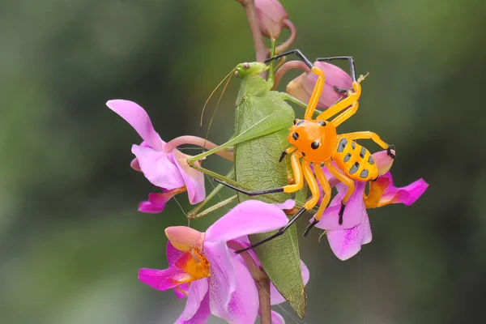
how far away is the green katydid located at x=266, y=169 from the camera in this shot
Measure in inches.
That's 6.2 in.
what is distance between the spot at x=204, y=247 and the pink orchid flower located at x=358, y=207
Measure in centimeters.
About 3.1 cm, straight-line.
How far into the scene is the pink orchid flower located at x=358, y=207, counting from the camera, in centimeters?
16.4 cm, roughly.
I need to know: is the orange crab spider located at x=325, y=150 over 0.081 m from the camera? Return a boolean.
true
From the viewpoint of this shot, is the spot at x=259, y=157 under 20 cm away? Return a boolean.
true
